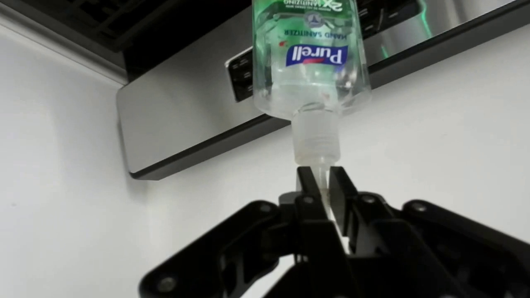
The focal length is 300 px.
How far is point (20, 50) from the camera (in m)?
0.532
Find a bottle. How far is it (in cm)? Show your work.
Pixel: (311, 78)
Endpoints: (254, 101), (367, 101)
Apparent size = 367 - 254 = 113 px
True size ≈ 7.1 cm
Distance = focal length * true size / apparent size = 300 * 7.1 / 113 = 18.8 cm
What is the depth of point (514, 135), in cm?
37.6
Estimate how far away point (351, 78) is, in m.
0.183
